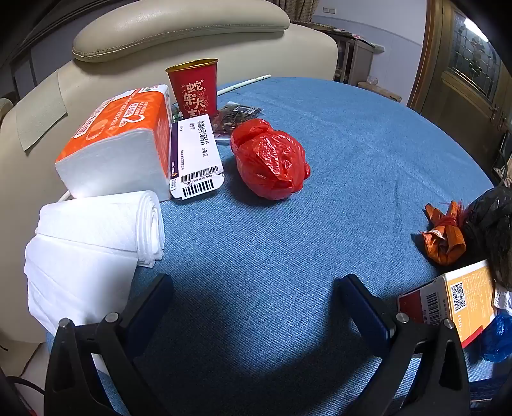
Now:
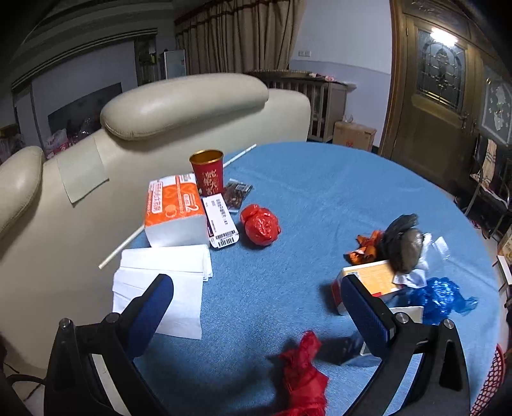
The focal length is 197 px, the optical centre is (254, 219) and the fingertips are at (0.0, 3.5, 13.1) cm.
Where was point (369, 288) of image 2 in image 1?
[472, 318]
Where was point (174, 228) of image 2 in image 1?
[99, 161]
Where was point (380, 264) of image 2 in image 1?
[480, 267]
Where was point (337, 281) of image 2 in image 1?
[420, 294]
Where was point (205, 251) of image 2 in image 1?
[146, 205]
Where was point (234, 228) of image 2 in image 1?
[218, 164]
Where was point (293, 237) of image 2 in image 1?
[328, 190]
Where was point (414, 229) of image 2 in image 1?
out of view
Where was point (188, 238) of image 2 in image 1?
[128, 179]
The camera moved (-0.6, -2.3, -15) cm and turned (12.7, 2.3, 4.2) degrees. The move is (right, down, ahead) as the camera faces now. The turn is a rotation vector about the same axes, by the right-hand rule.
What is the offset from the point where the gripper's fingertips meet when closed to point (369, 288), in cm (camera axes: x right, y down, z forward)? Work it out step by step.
In image 1: (472, 318)
Lens distortion: too large to triangulate
Depth by eye ≈ 18.4 cm
Right of the camera ≈ 13.0 cm
Down from the camera ≈ 7.8 cm
Offset = (right, down, depth) − fingertips = (13.0, 7.8, 18.4) − (0.0, 3.5, 13.1) = (13.0, 4.3, 5.3) cm
Between the fingers? no
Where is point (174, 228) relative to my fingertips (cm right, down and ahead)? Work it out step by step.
In image 1: (99, 161)
Lens distortion: too large to triangulate
Depth by eye ≈ 25.0 cm
Right of the camera ≈ -10.7 cm
Down from the camera ≈ 1.3 cm
Offset = (right, down, depth) − fingertips = (-10.7, 1.3, 25.0) − (0.0, 3.5, 13.1) = (-10.7, -2.2, 11.9) cm
Between the fingers? no
